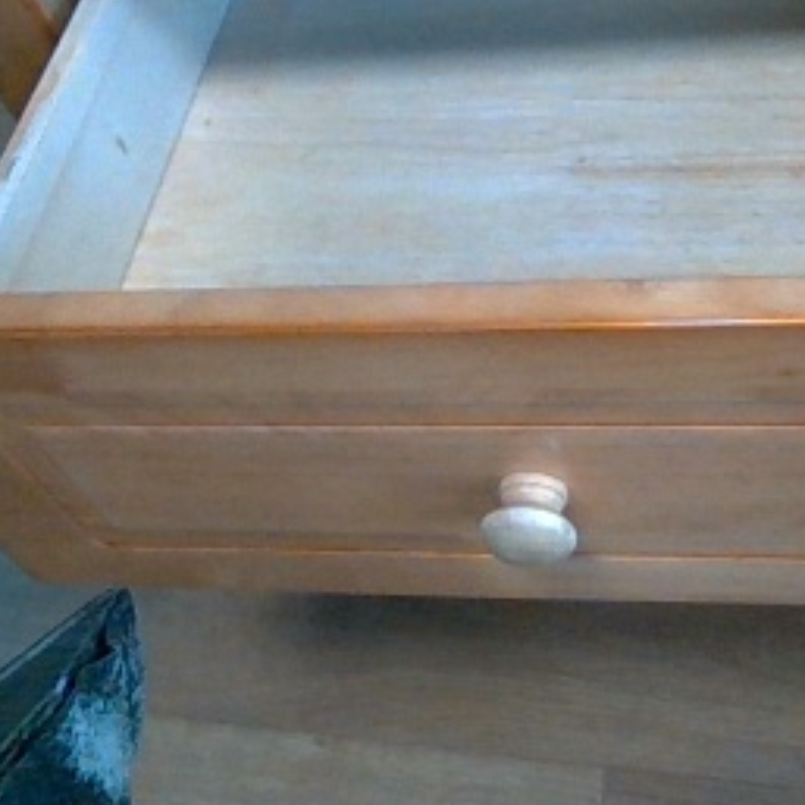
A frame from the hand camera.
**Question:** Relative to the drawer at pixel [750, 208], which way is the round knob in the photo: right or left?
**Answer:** left

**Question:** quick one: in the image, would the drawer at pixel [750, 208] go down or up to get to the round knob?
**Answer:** down

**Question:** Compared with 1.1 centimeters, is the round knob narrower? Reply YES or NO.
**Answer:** NO

